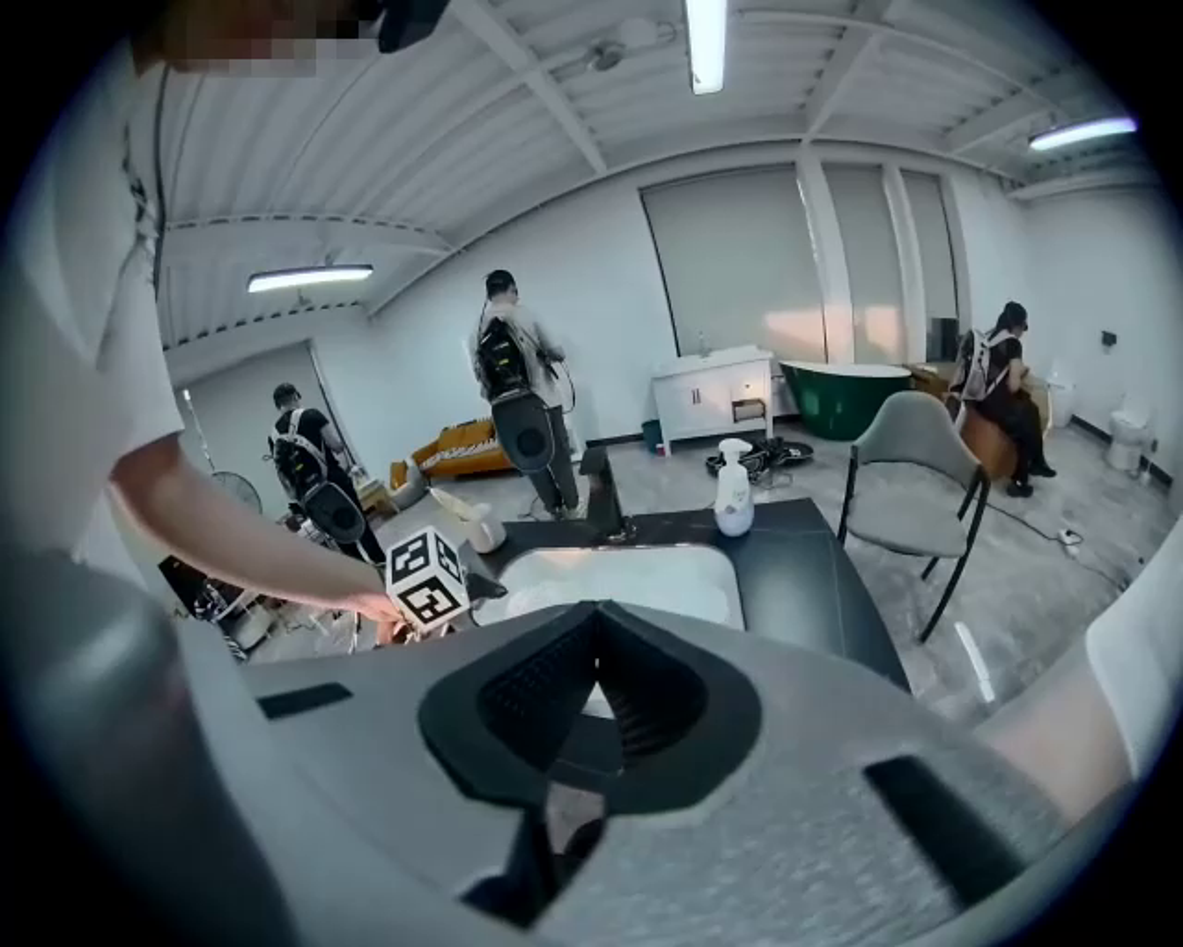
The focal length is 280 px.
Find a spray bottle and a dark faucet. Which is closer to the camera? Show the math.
Spray bottle: at (732, 502), depth: about 42.9 cm
Dark faucet: at (605, 518), depth: about 53.7 cm
Depths: 42.9 < 53.7
Closer to the camera: spray bottle
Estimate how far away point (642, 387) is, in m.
2.91
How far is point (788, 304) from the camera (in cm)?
217.5
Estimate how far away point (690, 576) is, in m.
0.43
